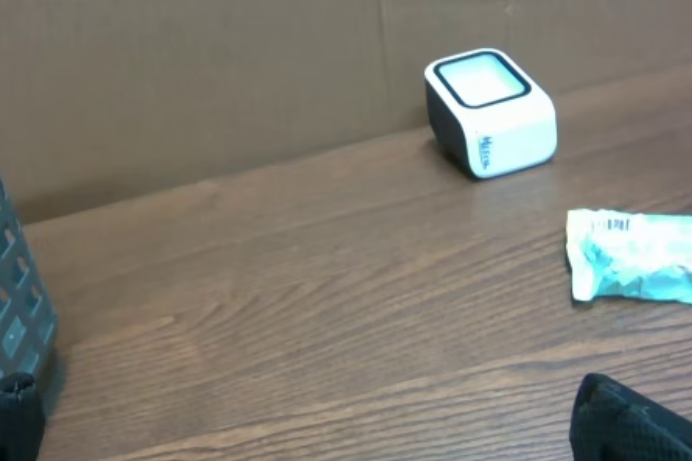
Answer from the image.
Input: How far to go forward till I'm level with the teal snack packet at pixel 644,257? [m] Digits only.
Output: 0.198
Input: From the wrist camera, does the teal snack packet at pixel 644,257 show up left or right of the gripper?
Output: right
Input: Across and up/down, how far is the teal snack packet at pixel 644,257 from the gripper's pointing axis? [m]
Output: 0.213 right, 0.083 down
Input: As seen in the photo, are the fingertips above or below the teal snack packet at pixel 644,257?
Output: below
